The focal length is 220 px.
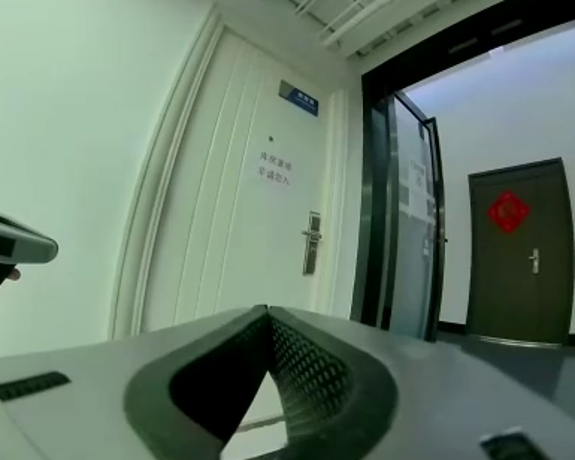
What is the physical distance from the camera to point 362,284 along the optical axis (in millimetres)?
1300

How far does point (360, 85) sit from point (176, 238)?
1.70 meters

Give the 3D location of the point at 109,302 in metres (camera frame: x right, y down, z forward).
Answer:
(-0.581, 0.258, 0.614)

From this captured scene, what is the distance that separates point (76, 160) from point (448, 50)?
2101 millimetres

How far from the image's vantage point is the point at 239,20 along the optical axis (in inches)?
37.10

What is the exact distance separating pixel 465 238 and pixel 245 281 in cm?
305.1

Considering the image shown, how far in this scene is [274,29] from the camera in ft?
3.55

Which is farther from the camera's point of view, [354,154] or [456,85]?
[456,85]

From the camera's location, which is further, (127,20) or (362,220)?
(362,220)

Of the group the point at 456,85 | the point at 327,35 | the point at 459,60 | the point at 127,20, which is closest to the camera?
the point at 127,20

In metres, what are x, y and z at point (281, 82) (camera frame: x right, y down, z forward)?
(-0.022, -0.831, 1.119)

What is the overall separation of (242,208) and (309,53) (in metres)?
1.17

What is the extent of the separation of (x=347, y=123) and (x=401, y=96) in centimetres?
68.9

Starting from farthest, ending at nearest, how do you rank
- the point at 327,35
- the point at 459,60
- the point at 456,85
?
the point at 456,85, the point at 327,35, the point at 459,60

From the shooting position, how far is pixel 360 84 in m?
1.53

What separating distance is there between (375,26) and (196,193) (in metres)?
1.62

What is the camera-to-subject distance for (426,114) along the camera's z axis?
189.2 centimetres

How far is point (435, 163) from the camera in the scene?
1.71 m

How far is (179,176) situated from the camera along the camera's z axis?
0.81 m

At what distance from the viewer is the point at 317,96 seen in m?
1.28

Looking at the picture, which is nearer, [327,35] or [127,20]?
[127,20]

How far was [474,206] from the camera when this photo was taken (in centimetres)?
259.2

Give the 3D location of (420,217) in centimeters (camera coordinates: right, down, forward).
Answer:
(94.8, -7.4, 150.5)
